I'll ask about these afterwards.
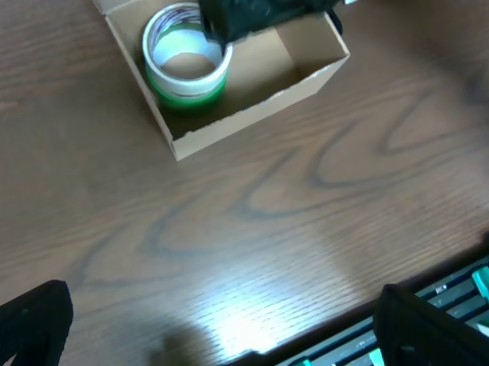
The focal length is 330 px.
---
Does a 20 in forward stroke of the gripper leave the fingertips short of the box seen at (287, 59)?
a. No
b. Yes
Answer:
a.
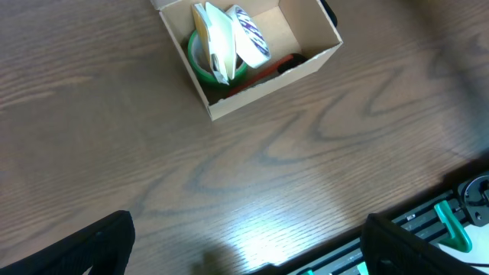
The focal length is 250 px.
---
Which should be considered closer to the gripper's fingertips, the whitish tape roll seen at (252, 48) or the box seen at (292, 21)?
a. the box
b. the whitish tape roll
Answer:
b.
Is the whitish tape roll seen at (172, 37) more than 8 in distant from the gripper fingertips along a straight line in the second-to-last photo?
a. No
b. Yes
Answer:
b.
